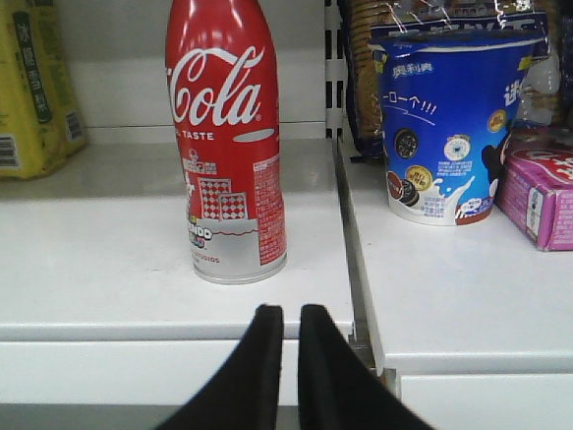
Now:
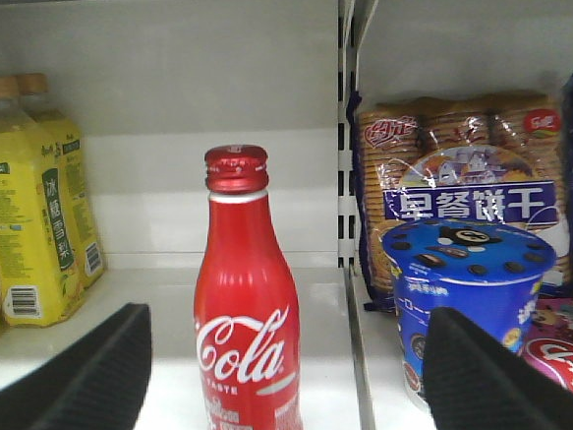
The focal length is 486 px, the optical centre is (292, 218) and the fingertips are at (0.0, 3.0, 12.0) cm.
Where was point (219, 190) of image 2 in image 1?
out of view
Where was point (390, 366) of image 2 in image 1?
[375, 194]
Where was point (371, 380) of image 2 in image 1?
[354, 202]
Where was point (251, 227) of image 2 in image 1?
out of view
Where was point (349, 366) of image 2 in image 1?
[333, 195]
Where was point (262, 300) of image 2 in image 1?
[236, 32]
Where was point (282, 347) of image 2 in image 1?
[258, 91]
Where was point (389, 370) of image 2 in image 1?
[374, 196]
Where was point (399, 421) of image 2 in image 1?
[381, 226]
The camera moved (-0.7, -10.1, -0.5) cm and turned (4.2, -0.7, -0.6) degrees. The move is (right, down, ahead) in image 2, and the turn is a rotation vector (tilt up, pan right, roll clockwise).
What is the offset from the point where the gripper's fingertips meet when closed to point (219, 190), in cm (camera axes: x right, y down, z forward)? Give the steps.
Same point in image 1: out of view, so can't triangulate
Depth by eye ≈ 20.5 cm
Right of the camera = (x - centre x) * depth / focal length = (219 - 292) * 20.5 / 486 = -3.1 cm
Down from the camera = (y - centre y) * depth / focal length = (190 - 218) * 20.5 / 486 = -1.2 cm
From the fingertips = (right, down, depth) - fingertips = (-3.1, -1.2, 20.5) - (0.0, 3.0, 12.0) = (-3.1, -4.2, 8.5) cm
Between the fingers? no
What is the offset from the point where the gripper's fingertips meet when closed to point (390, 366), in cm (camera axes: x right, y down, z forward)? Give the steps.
Same point in image 1: (375, 194)
Lens distortion: small
Corrected for the turn = (375, 194) rotated by (-4.2, 0.7, 0.6) degrees = (381, 231)
Disparity in y = 231 - 366 = -135 px
Pixels from centre = 231 - 218 = 13 px
Depth = (focal length * move down - pixels from centre * move ahead) / disparity = (486 * (-10.1) - 13 * (-0.5)) / (-135) = (-4908.6 - (-6.5)) / (-135) = -4902.1 / (-135) = 36.3 cm
Right of the camera = (x - centre x) * depth / focal length = (390 - 292) * 36.3 / 486 = 7.3 cm
Down from the camera = (y - centre y) * depth / focal length = (366 - 218) * 36.3 / 486 = 11.1 cm
From the fingertips = (right, down, depth) - fingertips = (7.3, 11.1, 36.3) - (0.0, 3.0, 12.0) = (7.3, 8.1, 24.3) cm
Between the fingers? no
